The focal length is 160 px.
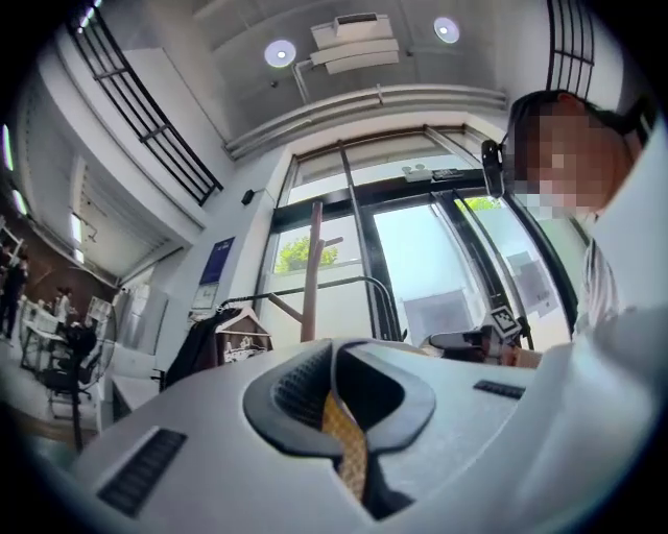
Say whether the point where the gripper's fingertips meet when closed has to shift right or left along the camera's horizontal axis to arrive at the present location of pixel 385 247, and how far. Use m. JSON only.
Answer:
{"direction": "right", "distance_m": 0.430}

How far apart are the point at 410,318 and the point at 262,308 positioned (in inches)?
44.80

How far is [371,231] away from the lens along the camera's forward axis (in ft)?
4.255

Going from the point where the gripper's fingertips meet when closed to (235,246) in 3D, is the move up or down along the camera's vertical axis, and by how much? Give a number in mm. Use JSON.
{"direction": "up", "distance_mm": 200}

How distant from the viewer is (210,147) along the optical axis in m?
2.070

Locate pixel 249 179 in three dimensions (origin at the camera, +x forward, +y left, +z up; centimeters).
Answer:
(199.5, 117.0, 122.3)

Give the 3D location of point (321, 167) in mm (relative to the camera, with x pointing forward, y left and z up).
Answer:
(2612, 154, 1759)

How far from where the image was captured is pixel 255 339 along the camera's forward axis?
0.810 metres

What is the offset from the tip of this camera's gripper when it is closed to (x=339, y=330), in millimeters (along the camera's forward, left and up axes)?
(907, -54, -396)

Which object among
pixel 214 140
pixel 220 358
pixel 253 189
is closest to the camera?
pixel 220 358

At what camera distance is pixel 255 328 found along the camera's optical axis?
841 mm

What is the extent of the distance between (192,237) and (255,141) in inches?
88.32

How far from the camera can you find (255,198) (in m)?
1.592

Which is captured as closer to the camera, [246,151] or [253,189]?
[253,189]

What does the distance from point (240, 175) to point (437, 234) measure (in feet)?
9.801

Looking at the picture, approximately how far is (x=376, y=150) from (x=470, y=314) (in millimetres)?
2721

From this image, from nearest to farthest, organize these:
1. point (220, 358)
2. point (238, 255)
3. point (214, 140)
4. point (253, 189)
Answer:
point (220, 358), point (238, 255), point (253, 189), point (214, 140)

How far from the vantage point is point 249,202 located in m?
1.578

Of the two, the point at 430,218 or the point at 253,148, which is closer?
the point at 430,218

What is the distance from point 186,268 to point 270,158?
210.5 centimetres

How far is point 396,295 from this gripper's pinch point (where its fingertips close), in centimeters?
100.8

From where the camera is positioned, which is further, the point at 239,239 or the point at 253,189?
the point at 253,189

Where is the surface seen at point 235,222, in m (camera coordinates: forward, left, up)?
(1.457, 0.978, 0.424)

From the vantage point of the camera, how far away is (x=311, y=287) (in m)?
0.391

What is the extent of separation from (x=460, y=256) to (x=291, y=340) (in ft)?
4.614

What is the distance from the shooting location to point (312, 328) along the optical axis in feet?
1.119

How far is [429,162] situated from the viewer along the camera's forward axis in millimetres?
1734
